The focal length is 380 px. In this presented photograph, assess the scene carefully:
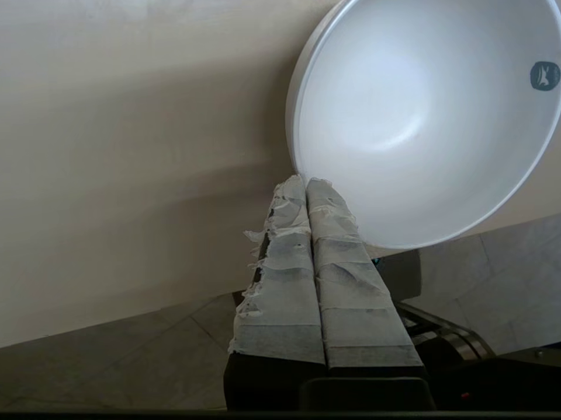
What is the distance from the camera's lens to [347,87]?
0.187 meters

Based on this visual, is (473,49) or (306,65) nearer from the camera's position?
(306,65)

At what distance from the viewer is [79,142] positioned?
18.5cm

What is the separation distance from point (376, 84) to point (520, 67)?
0.061 meters

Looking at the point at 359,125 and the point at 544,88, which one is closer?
the point at 544,88

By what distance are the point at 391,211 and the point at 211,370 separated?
150.9 centimetres

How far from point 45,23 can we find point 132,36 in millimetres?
36

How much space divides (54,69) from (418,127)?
0.588ft

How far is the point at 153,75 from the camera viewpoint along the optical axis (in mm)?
181

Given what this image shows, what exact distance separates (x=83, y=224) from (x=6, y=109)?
65 millimetres

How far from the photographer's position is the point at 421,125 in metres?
0.201

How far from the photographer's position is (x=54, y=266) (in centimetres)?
20.8

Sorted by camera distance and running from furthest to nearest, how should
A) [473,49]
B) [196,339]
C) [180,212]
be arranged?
[196,339], [180,212], [473,49]

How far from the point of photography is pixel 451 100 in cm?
19.0

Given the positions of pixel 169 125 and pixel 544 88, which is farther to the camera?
pixel 169 125

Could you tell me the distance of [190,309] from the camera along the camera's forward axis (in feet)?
4.323

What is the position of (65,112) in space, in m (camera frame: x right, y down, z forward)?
(-0.102, -0.047, 0.178)

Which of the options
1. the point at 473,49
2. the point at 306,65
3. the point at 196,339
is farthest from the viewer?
the point at 196,339

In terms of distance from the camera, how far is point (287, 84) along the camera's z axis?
7.82 inches

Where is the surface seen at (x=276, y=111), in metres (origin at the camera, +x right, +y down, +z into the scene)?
(-0.002, -0.052, 0.203)

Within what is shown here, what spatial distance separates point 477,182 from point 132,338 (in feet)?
4.573

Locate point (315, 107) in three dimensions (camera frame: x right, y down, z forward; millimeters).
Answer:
(17, -50, 184)

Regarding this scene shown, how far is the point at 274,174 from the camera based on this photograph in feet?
0.714
